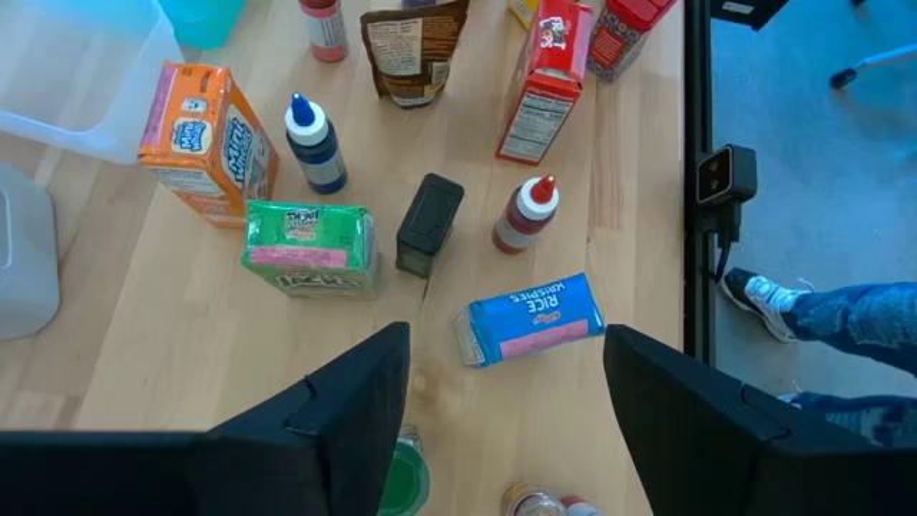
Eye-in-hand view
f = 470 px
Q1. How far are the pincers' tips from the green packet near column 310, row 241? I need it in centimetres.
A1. approx. 18.7 centimetres

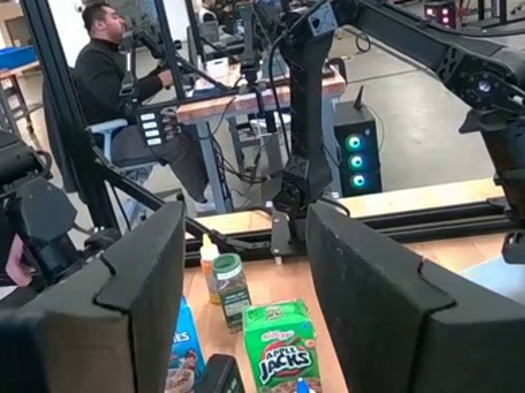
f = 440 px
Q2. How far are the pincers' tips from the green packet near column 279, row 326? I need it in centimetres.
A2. approx. 40.2 centimetres

